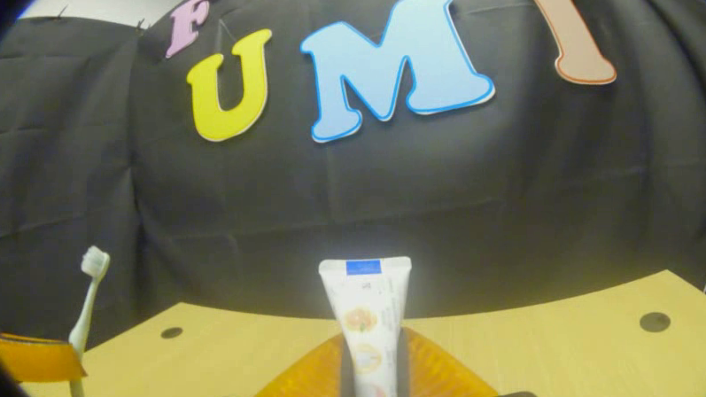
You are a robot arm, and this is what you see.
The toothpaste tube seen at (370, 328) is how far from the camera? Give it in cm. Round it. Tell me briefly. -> Depth: 12 cm.
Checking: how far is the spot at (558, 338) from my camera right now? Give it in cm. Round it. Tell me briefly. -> Maybe 24 cm.
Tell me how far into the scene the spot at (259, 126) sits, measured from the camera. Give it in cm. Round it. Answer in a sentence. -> I'd estimate 57 cm.
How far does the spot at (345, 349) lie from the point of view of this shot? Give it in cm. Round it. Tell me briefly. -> 11 cm.
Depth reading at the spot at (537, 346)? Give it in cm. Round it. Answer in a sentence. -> It's roughly 24 cm from the lens.
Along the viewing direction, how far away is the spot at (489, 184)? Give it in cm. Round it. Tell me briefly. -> 40 cm from the camera.
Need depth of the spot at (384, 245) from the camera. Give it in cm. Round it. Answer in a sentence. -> It's about 48 cm away.
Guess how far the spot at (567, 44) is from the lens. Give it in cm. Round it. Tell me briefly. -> About 30 cm.
